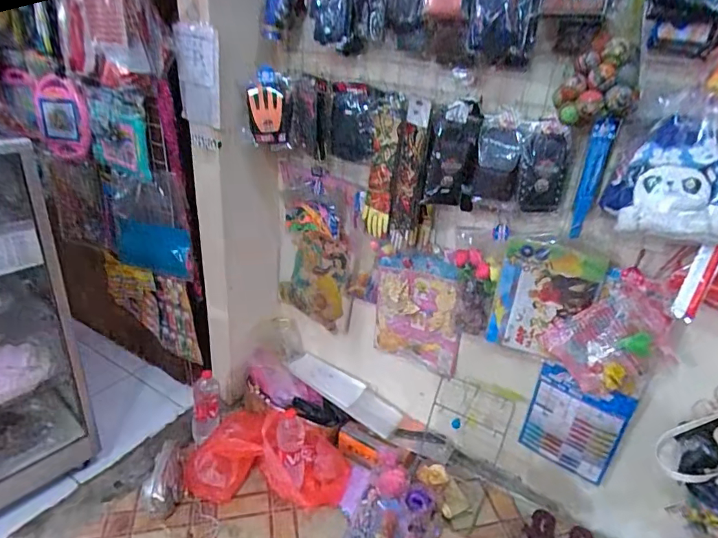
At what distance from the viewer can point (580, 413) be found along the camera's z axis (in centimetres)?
132.7

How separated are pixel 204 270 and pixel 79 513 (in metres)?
0.873

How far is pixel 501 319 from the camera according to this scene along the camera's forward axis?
4.271ft

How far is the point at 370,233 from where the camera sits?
1472 millimetres

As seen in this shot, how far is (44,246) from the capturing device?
127.3 centimetres

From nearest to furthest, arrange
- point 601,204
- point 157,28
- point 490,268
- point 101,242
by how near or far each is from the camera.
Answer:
point 601,204 < point 490,268 < point 157,28 < point 101,242

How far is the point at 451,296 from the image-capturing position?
1.448 m

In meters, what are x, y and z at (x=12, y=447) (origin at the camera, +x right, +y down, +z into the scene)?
(-1.061, 0.550, 1.461)

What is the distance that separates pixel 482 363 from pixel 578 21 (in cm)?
92.6

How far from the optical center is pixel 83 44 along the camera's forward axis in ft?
4.935

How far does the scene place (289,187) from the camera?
169.3 centimetres

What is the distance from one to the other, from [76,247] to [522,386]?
6.241 feet

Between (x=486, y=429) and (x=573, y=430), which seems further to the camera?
(x=486, y=429)

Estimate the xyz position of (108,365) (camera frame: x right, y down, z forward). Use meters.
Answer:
(-1.095, 0.424, 2.076)

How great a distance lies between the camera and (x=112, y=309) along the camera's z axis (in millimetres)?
2145

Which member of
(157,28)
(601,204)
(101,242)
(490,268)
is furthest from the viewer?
(101,242)

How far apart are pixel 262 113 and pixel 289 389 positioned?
1008 millimetres

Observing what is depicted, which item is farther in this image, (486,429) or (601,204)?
(486,429)

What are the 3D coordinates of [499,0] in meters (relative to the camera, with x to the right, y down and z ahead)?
(0.285, -0.545, 0.942)

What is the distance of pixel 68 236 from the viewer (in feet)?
6.746

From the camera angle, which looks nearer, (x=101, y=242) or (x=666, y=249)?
(x=666, y=249)

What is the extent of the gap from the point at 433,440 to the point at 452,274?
61.6 cm

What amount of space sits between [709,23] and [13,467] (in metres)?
2.079
